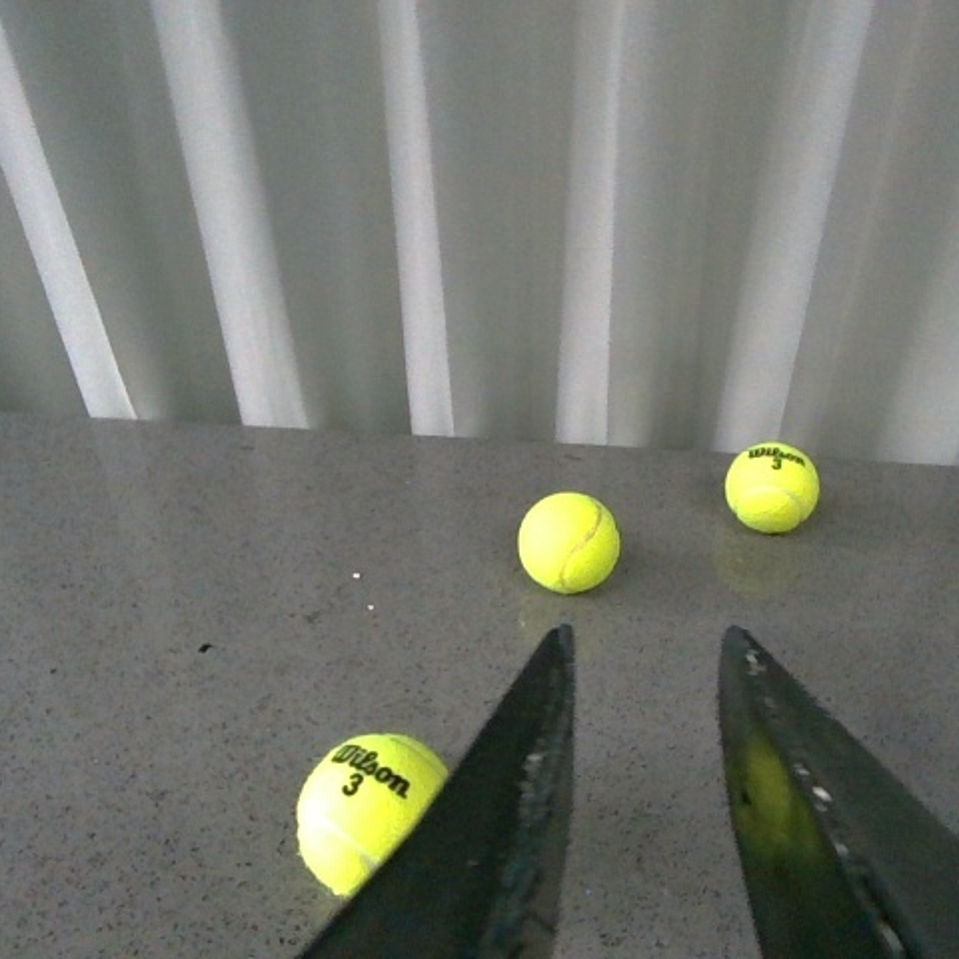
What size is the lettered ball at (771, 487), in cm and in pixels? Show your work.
Physical size: about 6.7 cm
Edges: (726, 487), (818, 487)
Apparent size = 818 - 726 = 92 px
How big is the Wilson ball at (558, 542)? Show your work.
Physical size: about 6.6 cm
Edges: (518, 542), (620, 542)
Apparent size = 620 - 518 = 102 px
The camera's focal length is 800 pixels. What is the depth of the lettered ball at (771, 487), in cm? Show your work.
Depth = focal length * physical size / apparent size = 800 * 6.7 / 92 = 58.3 cm
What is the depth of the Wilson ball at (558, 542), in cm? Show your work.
Depth = focal length * physical size / apparent size = 800 * 6.6 / 102 = 51.8 cm
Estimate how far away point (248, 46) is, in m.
0.551
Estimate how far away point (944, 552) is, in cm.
60.5
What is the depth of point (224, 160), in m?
0.587
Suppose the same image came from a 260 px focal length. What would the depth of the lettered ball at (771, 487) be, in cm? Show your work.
Depth = focal length * physical size / apparent size = 260 * 6.7 / 92 = 18.9 cm
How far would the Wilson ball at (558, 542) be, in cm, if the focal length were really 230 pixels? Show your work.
Depth = focal length * physical size / apparent size = 230 * 6.6 / 102 = 14.9 cm
